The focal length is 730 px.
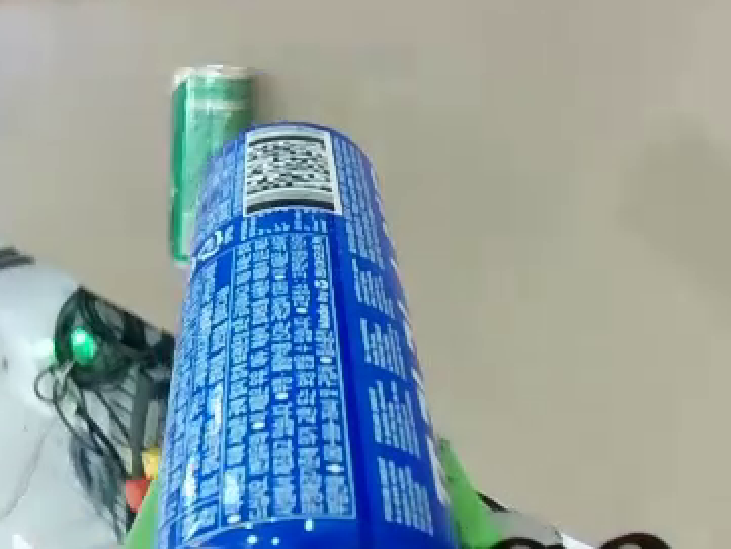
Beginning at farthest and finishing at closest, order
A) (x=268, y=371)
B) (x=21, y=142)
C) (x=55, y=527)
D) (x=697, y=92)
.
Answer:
(x=55, y=527)
(x=21, y=142)
(x=697, y=92)
(x=268, y=371)

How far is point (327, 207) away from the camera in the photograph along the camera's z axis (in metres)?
0.189

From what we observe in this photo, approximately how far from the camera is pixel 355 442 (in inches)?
5.05

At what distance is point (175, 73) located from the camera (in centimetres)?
55.0

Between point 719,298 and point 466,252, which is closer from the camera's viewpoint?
point 719,298

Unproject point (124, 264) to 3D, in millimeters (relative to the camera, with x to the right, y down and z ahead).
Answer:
(-222, -10, 649)

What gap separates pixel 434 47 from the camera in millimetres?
387

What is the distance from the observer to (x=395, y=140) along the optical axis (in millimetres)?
416

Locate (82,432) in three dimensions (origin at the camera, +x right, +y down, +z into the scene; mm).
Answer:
(-423, 237, 1020)

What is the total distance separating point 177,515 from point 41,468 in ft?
7.675

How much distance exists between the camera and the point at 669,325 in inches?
12.80

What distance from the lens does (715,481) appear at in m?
0.317

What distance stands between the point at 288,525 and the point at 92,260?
639 millimetres

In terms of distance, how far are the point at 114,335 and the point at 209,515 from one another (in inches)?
33.62

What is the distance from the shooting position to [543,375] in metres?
0.377

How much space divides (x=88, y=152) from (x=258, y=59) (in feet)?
0.883

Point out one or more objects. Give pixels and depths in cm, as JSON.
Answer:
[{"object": "blue drink can", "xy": [290, 394], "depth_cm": 13.5}]

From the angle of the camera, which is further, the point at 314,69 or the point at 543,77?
the point at 314,69
